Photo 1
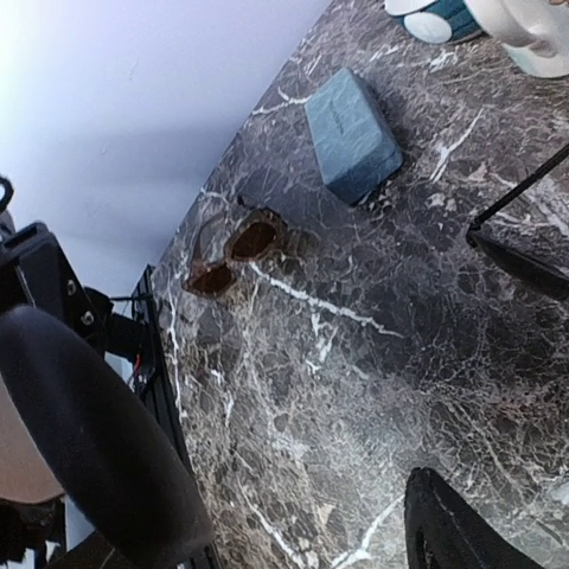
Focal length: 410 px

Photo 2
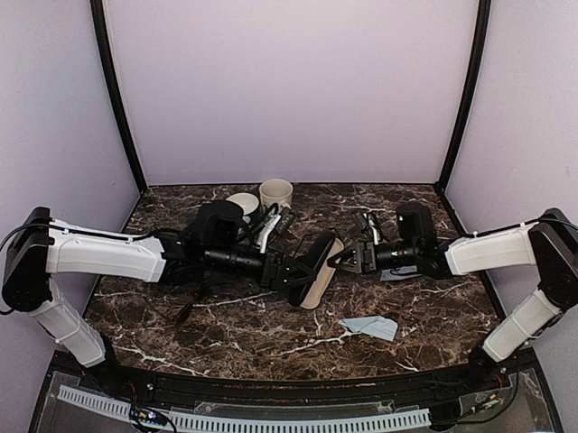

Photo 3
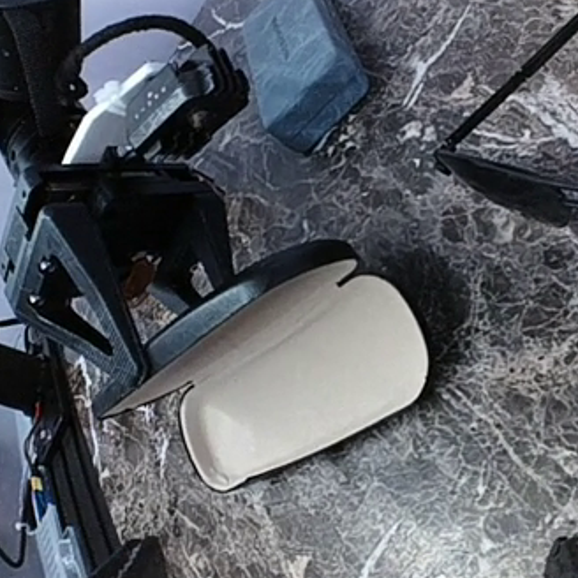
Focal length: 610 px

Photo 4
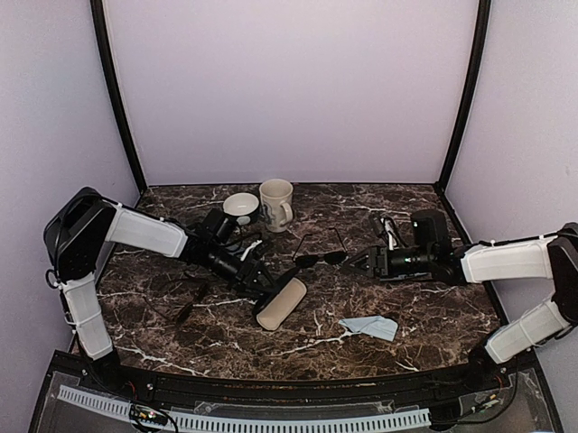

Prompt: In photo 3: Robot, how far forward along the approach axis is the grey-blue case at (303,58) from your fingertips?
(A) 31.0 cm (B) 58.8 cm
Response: A

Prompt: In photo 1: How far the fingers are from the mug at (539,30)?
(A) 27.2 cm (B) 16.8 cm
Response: A

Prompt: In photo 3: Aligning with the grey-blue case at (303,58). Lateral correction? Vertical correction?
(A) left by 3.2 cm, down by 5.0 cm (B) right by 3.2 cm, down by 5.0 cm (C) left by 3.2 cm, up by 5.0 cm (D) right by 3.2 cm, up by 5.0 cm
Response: C

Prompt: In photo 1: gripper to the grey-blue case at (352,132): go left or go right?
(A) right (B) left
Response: A

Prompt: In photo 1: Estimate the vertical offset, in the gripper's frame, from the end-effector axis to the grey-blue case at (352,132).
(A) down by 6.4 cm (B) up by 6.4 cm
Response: B

